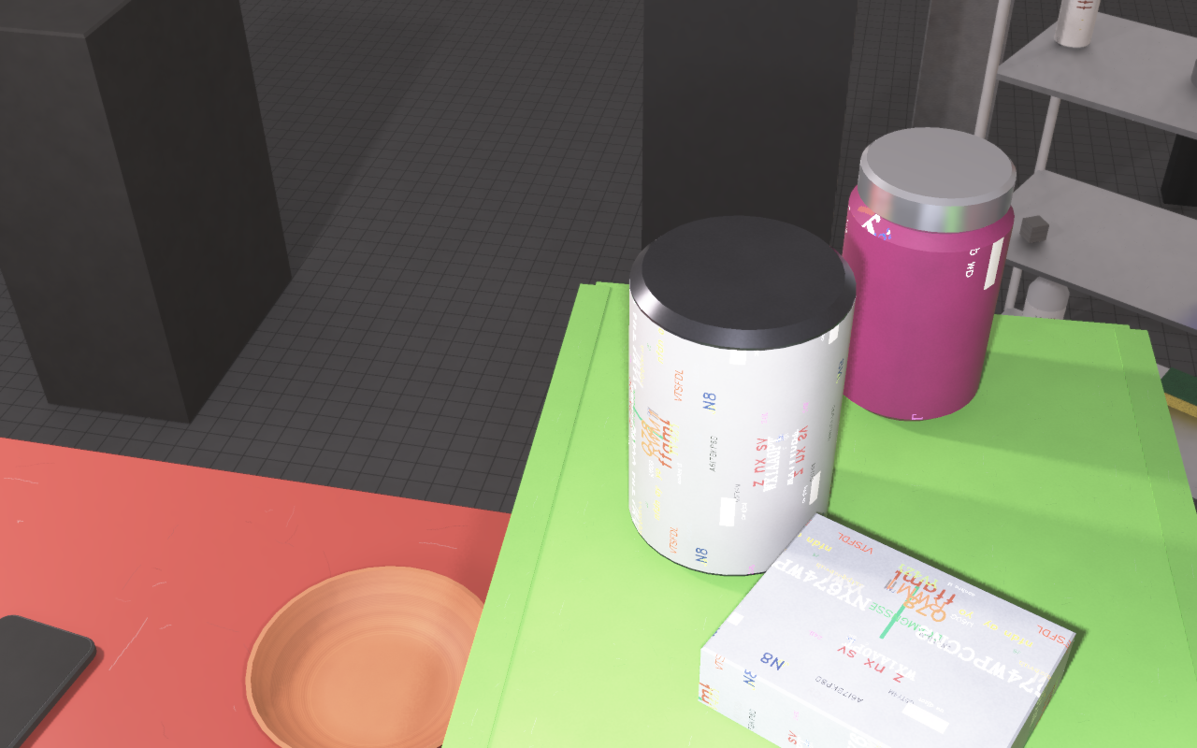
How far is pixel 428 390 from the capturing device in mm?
2325

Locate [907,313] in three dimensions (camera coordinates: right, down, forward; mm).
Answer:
(117, -23, 501)

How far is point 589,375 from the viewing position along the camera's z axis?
566 mm

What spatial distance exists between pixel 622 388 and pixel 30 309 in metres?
1.870

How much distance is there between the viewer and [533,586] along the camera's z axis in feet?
1.551

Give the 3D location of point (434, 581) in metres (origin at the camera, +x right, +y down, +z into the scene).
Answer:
(-0.103, 0.130, 0.834)

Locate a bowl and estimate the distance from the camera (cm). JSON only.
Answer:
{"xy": [364, 661], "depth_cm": 81.4}

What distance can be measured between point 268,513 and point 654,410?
1.795 feet

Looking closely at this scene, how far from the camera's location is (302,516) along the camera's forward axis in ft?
3.013

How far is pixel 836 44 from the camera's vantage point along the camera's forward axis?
2071 millimetres

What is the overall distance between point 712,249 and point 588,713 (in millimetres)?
158

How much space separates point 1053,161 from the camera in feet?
9.577

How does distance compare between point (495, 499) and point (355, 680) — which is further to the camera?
point (495, 499)

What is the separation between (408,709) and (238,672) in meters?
0.112

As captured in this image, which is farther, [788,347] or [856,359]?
[856,359]

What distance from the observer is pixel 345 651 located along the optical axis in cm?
82.0

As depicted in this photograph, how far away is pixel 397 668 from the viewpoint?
80.9 centimetres

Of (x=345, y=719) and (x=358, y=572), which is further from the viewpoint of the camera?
(x=358, y=572)

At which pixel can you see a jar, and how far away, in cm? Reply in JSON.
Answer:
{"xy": [925, 269], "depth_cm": 48.7}
